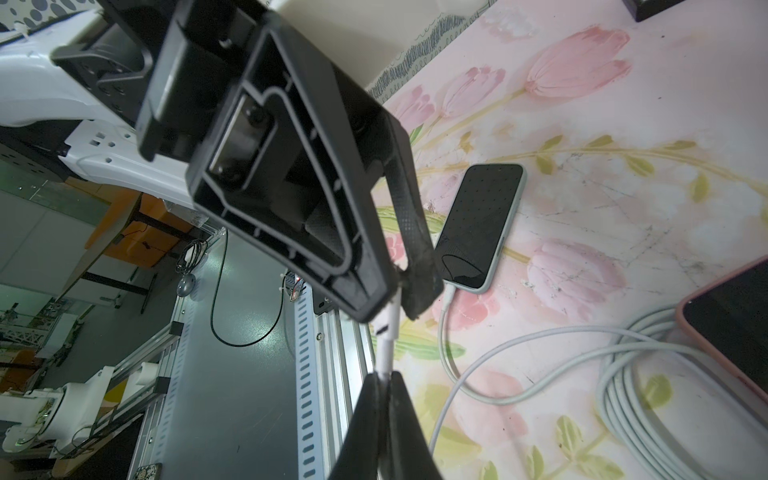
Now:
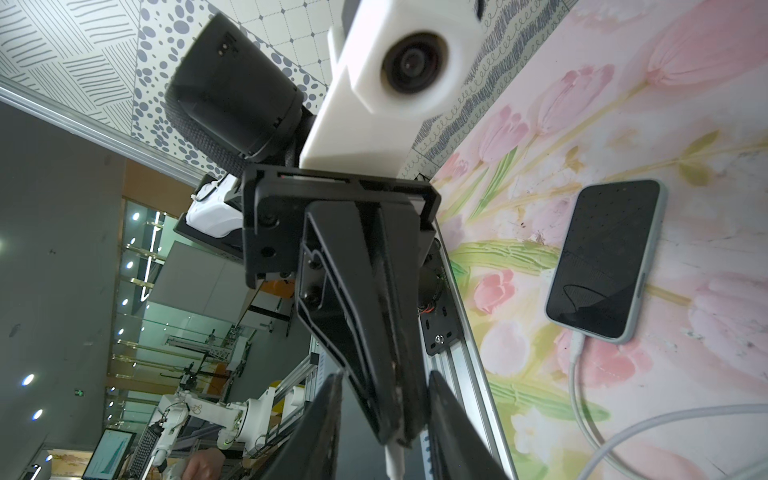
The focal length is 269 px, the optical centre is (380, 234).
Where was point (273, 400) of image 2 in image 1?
[108, 382]
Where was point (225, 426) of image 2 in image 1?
[20, 422]
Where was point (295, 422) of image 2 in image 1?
[140, 404]
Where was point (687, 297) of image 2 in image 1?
[527, 256]
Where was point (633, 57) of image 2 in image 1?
[518, 67]
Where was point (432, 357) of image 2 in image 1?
[319, 316]
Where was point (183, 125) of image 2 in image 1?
moved
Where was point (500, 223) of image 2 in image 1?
hidden
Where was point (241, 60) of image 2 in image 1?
moved
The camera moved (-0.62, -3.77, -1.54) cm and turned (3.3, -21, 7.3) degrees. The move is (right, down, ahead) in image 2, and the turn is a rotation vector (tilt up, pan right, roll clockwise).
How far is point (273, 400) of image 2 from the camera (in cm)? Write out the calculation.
Match in image 1: (108, 382)
Lens distortion: small, but non-square pixels can throw off triangulation
Estimated depth ~ 90.4 cm
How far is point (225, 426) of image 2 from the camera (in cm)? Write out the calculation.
Match in image 1: (20, 422)
Lens distortion: small, but non-square pixels can throw off triangulation
Estimated depth ~ 84.0 cm
